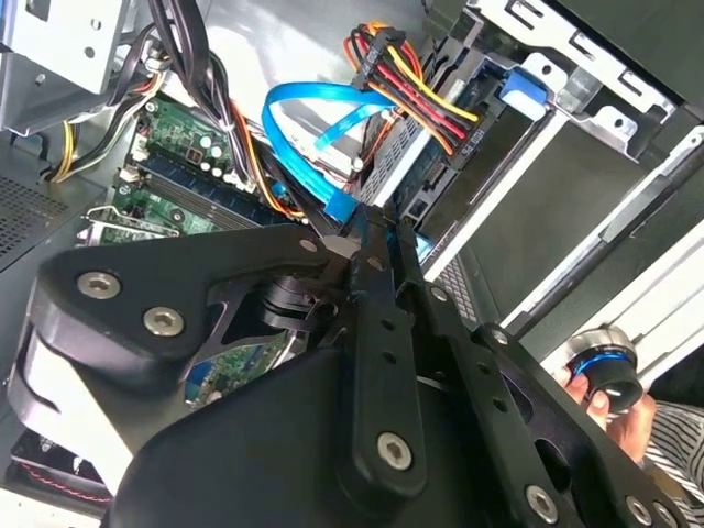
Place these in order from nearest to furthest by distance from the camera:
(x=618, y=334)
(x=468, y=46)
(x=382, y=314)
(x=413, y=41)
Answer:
(x=382, y=314) → (x=468, y=46) → (x=413, y=41) → (x=618, y=334)

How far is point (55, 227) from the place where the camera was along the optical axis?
0.291m

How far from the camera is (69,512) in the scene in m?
0.292

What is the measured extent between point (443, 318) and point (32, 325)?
8.7 cm

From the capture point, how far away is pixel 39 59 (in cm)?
15.2

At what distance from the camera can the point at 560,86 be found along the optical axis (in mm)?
155

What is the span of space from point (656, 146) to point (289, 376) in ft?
0.512

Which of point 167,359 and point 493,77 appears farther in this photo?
point 493,77

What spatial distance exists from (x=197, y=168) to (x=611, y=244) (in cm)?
26.6

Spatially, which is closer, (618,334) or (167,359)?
(167,359)

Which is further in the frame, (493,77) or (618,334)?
(618,334)

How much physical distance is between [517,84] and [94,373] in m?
0.158

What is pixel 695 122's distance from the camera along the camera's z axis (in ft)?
0.491

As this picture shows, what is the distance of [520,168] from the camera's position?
17.6 centimetres

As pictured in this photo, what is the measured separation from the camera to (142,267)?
0.077 meters

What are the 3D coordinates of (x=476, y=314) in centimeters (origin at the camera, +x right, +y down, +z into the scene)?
(7.4, 3.0, 25.5)

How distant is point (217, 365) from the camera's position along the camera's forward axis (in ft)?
1.424

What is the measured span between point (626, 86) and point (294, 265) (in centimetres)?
12.9

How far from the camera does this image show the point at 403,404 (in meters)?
0.072

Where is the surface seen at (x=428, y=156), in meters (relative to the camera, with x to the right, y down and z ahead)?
(0.034, -0.045, 0.186)

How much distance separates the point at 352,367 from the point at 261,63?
28.2cm

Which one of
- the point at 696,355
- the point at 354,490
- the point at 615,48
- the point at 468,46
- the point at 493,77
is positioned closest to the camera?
the point at 354,490

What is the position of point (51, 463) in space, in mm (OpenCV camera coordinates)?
(-204, 138, 295)
